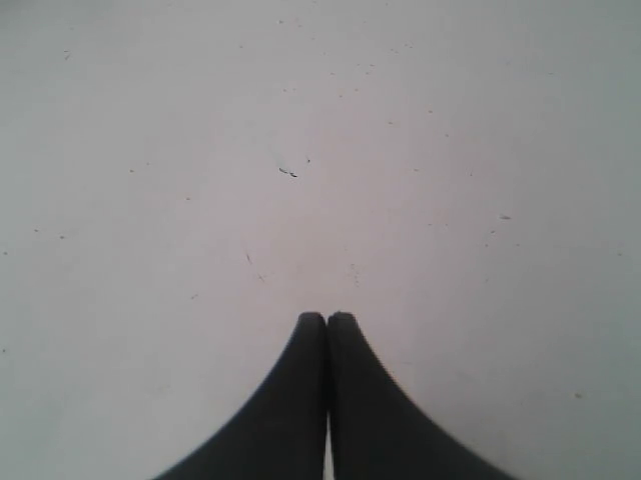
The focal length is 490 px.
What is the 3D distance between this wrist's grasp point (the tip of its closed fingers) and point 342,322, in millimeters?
13

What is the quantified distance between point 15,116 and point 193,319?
0.808 feet

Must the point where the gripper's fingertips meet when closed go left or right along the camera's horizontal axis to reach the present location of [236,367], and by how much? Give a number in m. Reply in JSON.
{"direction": "left", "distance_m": 0.040}

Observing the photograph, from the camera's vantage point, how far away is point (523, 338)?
0.230 m

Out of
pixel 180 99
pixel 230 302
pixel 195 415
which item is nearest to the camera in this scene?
pixel 195 415

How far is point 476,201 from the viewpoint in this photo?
29.1 cm

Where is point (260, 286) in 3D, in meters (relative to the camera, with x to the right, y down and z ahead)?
(-0.031, 0.036, 0.260)

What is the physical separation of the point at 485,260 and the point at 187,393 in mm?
163

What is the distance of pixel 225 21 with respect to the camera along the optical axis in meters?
0.453

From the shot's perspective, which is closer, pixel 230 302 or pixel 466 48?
pixel 230 302

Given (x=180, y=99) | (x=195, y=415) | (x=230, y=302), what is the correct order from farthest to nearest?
(x=180, y=99) → (x=230, y=302) → (x=195, y=415)

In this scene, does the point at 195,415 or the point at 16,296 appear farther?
the point at 16,296

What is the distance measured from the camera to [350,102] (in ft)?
1.190

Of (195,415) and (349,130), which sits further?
(349,130)

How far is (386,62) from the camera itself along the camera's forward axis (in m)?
0.393

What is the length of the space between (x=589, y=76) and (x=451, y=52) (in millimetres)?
102

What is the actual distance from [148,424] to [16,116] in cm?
27.8

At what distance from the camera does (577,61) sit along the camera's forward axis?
0.377 meters

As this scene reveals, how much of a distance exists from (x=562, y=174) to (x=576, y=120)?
0.185 feet

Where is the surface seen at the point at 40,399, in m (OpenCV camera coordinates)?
(-0.130, 0.085, 0.233)

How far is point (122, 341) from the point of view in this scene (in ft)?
0.812

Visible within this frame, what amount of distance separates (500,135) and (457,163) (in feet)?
0.136

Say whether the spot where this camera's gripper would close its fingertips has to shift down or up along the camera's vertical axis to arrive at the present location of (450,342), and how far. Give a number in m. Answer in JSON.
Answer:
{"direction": "down", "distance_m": 0.026}

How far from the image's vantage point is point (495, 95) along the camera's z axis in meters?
0.358

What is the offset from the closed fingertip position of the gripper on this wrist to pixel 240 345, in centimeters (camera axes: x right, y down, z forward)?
(-3.9, 3.0, 11.9)

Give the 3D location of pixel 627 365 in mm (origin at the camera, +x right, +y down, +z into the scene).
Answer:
(135, 65, 218)

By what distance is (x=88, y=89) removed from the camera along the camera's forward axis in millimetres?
396
